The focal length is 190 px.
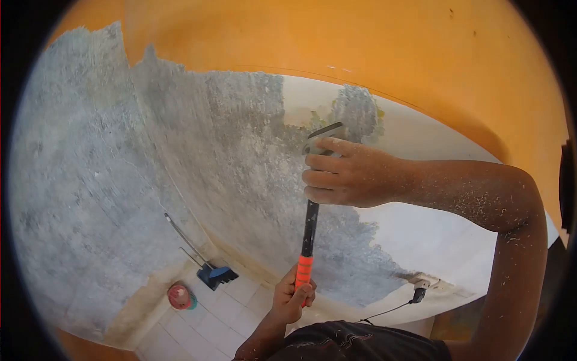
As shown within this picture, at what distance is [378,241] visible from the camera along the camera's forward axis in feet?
1.38

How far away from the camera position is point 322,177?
22.3cm

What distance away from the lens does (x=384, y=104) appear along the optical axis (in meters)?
0.22

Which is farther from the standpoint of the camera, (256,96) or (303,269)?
(256,96)

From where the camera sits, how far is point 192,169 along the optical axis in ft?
2.53

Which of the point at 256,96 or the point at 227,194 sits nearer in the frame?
the point at 256,96

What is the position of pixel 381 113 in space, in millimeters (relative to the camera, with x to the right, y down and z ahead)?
(131, -107, 233)

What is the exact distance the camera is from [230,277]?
1723 mm

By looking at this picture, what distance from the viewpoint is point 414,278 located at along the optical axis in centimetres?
42.2

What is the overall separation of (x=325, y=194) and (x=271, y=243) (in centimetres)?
65.6

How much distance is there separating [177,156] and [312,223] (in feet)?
2.71

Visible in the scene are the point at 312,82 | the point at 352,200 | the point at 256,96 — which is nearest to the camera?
the point at 352,200

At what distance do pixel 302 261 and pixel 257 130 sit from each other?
28.2 centimetres

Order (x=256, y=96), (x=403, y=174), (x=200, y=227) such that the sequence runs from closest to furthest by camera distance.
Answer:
(x=403, y=174)
(x=256, y=96)
(x=200, y=227)

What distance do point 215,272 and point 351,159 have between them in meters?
1.94

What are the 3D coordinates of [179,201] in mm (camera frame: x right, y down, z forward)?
(-885, 118, 1256)

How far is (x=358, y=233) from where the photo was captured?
0.44 metres

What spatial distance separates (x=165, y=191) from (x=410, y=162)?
1400mm

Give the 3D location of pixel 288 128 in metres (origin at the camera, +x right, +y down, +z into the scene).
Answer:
(-0.006, -0.112, 0.346)

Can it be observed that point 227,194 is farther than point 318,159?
Yes

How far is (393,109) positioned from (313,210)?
0.19 meters

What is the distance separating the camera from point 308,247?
28.6 centimetres

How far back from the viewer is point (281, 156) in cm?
41.0
